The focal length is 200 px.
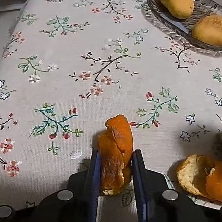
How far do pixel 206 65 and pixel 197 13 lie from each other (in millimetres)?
119

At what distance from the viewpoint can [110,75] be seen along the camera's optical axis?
0.18m

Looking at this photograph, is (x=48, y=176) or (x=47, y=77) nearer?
(x=48, y=176)

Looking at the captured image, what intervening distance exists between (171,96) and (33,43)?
0.15 meters

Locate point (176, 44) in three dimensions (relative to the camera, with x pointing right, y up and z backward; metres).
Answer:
(0.077, 0.077, -0.220)

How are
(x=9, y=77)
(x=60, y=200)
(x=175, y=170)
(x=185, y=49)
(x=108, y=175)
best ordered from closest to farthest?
(x=60, y=200), (x=108, y=175), (x=175, y=170), (x=9, y=77), (x=185, y=49)

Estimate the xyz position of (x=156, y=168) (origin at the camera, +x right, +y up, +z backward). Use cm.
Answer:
(3.2, -4.1, -13.8)

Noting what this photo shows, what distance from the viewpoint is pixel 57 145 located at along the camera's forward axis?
0.459ft

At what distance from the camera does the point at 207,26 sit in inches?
8.37

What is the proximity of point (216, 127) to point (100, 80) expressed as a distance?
11.1 cm

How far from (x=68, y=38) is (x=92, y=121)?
0.10 meters

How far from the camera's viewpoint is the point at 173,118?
0.536 feet

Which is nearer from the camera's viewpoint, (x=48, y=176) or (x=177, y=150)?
(x=48, y=176)

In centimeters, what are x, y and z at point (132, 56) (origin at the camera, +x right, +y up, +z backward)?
(2.2, 5.6, -20.0)

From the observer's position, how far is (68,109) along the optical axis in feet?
0.52

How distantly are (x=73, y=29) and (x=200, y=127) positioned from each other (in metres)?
0.17

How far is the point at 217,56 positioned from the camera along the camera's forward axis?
219 mm

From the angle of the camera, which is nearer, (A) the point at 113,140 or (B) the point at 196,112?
(A) the point at 113,140

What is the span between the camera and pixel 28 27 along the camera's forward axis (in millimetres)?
209

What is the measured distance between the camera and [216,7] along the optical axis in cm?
27.2

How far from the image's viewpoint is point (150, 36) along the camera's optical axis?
0.22 m

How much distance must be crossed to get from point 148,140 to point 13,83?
12.4 centimetres

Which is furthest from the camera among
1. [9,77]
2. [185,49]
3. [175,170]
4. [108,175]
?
[185,49]
